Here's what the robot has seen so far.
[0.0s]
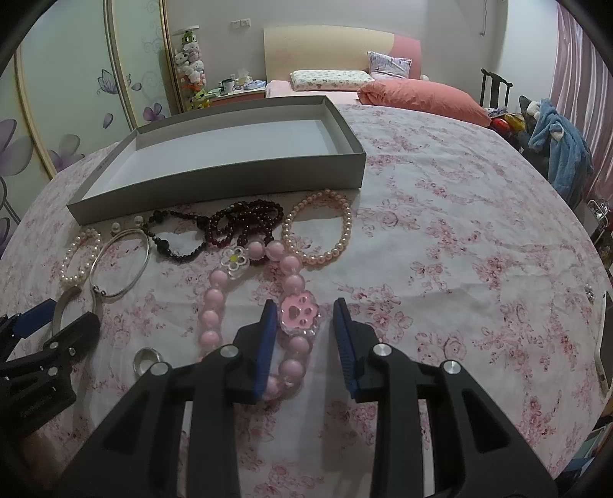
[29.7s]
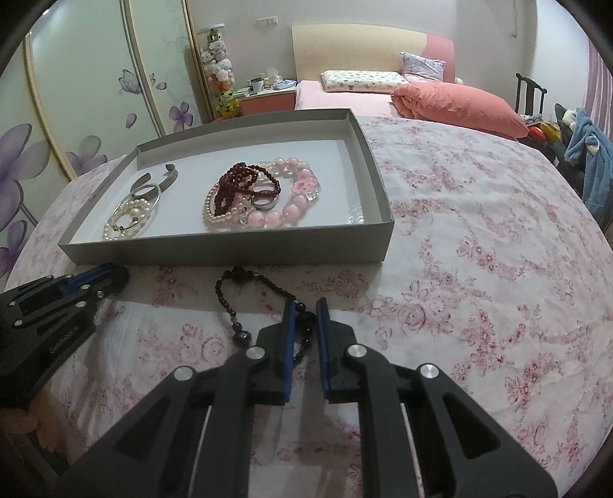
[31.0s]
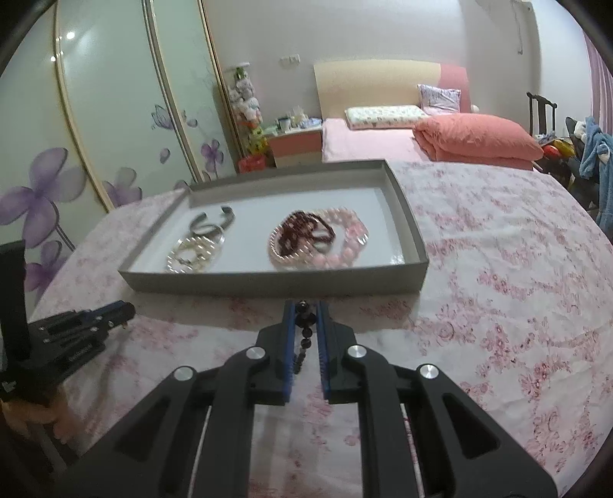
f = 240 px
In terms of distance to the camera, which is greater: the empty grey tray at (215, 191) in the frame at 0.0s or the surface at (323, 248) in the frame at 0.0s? The empty grey tray at (215, 191) in the frame at 0.0s
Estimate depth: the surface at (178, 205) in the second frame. Approximately 0.21 meters
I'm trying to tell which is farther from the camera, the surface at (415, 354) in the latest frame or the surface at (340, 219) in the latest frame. The surface at (340, 219) in the latest frame
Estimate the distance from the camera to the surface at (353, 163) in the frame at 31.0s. Approximately 0.31 meters
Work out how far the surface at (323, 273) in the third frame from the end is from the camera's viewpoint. Approximately 0.14 meters
